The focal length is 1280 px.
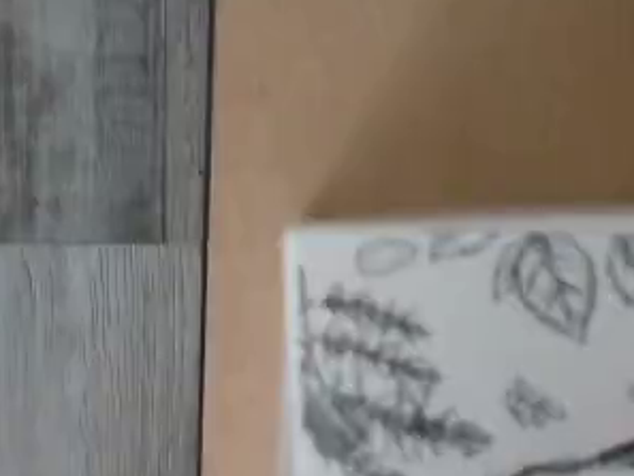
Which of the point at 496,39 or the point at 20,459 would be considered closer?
the point at 496,39

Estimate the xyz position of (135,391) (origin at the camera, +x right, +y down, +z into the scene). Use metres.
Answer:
(-0.052, 0.044, 0.367)

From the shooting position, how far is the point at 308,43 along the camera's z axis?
29.3 centimetres

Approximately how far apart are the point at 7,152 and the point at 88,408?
7.7 centimetres

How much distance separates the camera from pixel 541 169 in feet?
0.963

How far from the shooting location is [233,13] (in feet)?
0.961

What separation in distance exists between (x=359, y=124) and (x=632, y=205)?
0.065 meters

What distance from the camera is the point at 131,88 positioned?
1.200 ft

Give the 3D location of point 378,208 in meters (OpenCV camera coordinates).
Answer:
(0.014, -0.007, 0.293)

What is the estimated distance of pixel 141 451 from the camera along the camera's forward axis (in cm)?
36.7

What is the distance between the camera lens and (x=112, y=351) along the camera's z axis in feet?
1.204

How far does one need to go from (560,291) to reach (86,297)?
0.269 m

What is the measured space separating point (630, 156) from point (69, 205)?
0.159 metres

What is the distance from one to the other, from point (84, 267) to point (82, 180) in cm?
2.5

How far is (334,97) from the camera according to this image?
0.293 meters

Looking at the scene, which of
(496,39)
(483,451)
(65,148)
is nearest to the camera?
(483,451)

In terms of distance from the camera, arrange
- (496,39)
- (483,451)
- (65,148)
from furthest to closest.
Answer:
(65,148)
(496,39)
(483,451)

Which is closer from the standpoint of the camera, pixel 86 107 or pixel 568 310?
pixel 568 310

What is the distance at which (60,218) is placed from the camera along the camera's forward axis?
36.6 centimetres

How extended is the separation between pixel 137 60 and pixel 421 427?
0.883 ft

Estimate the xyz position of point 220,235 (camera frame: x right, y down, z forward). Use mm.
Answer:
(-22, 0, 294)

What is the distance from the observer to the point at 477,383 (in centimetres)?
11.2

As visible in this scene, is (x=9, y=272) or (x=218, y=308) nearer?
(x=218, y=308)
